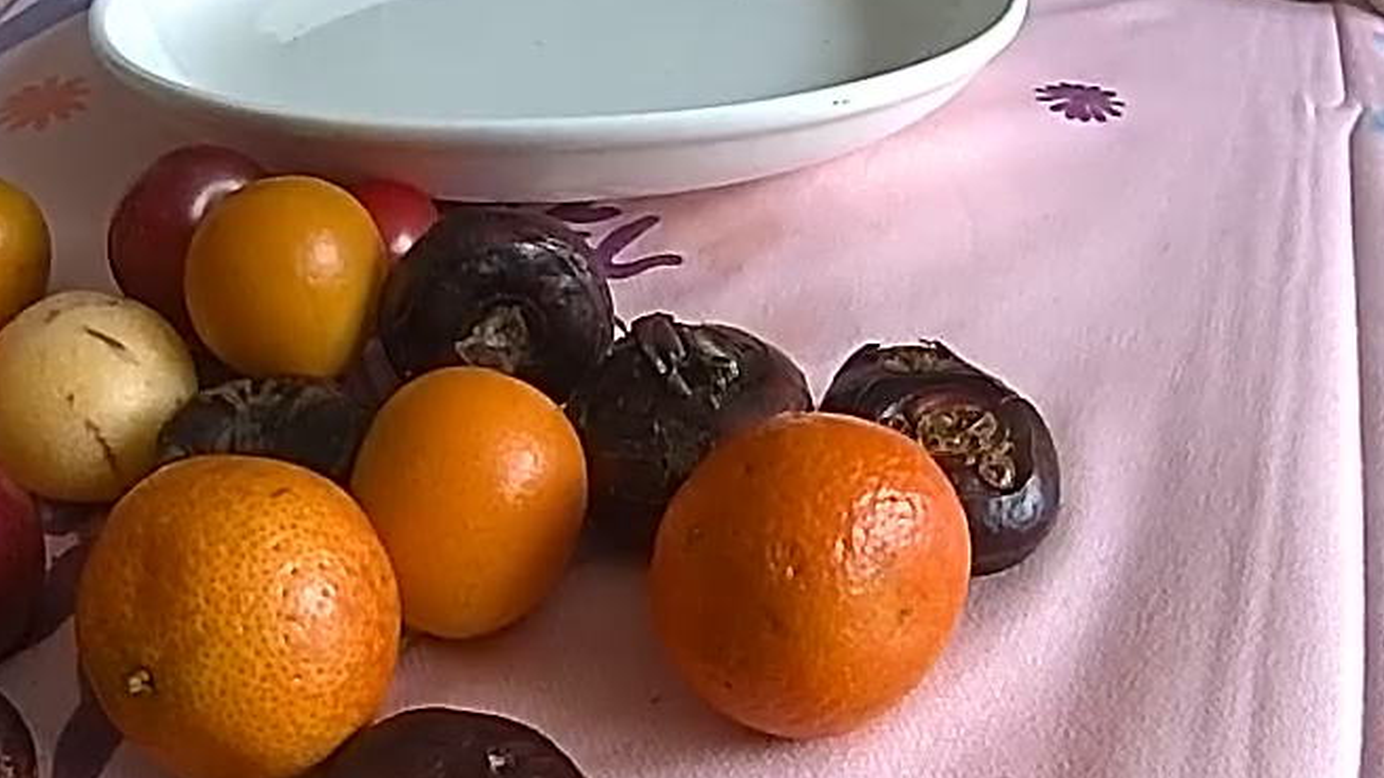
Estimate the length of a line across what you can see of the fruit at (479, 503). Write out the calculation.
Actual size ≈ 3.9 cm
Opposite edges: (429, 374), (524, 616)
Size in the image = √((524 - 429)² + (616 - 374)²) = 260 px
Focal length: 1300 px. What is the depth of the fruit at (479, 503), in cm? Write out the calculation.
Depth = focal length · actual size / size in the image = 1300 · 3.9 / 260 = 19.5 cm
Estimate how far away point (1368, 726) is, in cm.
17.9
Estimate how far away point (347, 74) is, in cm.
34.1
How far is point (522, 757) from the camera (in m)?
0.163
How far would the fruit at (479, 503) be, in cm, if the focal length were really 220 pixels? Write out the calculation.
Depth = focal length · actual size / size in the image = 220 · 3.9 / 260 = 3.3 cm
